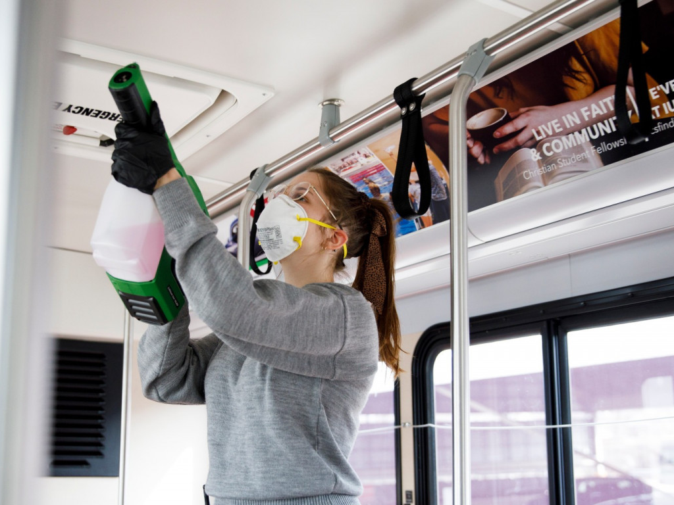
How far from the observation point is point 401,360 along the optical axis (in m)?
5.23

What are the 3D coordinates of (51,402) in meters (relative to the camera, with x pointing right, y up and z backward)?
(-0.12, -0.06, -0.32)

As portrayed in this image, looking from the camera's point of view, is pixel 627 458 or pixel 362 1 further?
pixel 627 458

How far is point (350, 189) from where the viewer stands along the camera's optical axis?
195cm

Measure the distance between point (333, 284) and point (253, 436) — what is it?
358mm

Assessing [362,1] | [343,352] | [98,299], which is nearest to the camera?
[343,352]

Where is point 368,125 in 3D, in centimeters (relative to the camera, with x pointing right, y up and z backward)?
(9, 37, -231)

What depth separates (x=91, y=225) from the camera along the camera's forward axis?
4959 mm

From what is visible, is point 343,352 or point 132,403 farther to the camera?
point 132,403

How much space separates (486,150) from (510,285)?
4.70ft

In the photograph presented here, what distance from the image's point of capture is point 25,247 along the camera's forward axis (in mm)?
318

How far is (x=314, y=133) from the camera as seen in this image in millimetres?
3614

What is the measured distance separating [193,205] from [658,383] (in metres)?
3.39

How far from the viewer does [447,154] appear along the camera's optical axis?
3.58m

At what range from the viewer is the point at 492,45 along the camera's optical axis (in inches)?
73.8

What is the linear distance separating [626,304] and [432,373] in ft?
5.12

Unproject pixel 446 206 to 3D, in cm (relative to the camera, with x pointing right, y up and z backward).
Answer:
(52, 22, -374)

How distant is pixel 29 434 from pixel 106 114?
2.87 metres

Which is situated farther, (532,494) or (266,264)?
(532,494)

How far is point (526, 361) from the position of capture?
472 centimetres

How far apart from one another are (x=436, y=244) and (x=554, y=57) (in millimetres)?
1297

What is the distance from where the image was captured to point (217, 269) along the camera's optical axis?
4.17 ft

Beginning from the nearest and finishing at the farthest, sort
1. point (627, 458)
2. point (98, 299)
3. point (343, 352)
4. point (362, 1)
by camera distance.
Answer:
1. point (343, 352)
2. point (362, 1)
3. point (627, 458)
4. point (98, 299)
